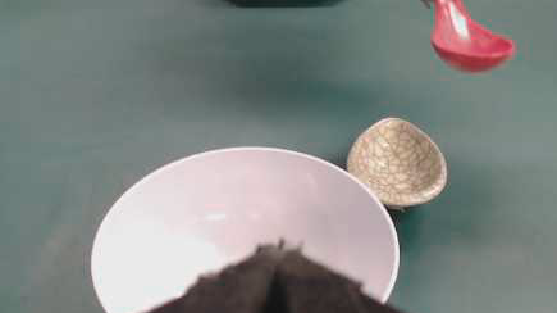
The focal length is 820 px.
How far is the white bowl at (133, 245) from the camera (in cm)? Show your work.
Real size ≈ 15.6 cm
Edge pixels: (93, 241), (389, 217)
Size in pixels = √((389 - 93)² + (241 - 217)²) = 297 px
Distance = focal length × real size / size in pixels = 820 × 15.6 / 297 = 43.1 cm
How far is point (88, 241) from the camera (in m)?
0.49
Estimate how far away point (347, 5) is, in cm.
68.4
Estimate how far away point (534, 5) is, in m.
0.68
